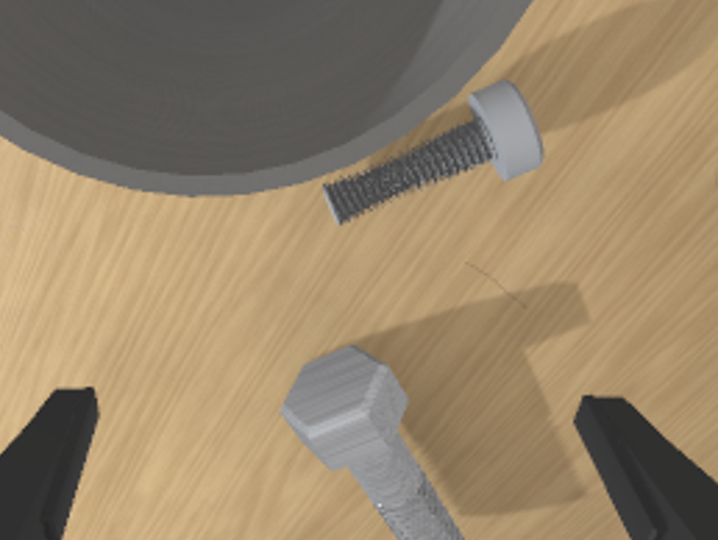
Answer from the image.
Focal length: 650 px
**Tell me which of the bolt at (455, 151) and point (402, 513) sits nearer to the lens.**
The bolt at (455, 151) is in front.

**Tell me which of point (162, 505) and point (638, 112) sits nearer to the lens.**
Point (638, 112) is in front.

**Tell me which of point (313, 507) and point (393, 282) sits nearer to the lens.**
Point (393, 282) is in front.

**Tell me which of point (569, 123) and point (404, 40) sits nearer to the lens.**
Point (404, 40) is in front.

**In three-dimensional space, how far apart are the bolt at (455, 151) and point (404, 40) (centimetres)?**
Roughly 7.1 cm in a straight line.

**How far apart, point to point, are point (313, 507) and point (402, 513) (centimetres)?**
roughly 4.6 cm

